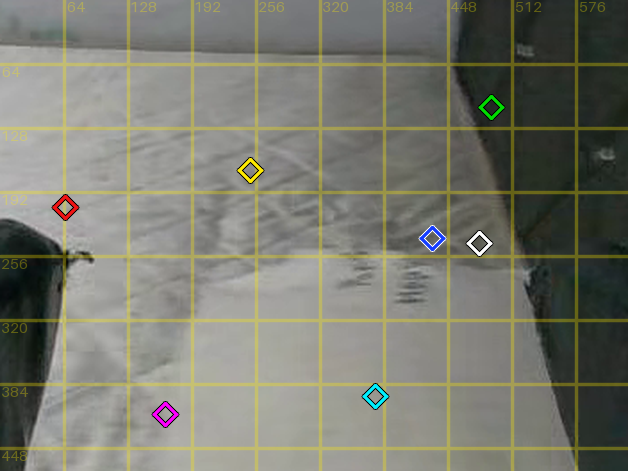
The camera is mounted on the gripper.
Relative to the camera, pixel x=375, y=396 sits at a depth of 40.2 centimeters.
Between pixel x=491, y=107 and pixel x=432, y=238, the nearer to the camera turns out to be pixel x=432, y=238.
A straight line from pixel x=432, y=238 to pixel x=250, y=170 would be 24.7 centimeters long.
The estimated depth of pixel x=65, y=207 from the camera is 82.5 centimeters.
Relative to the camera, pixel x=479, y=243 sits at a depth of 79.9 centimeters.
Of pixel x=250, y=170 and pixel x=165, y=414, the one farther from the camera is pixel x=250, y=170.
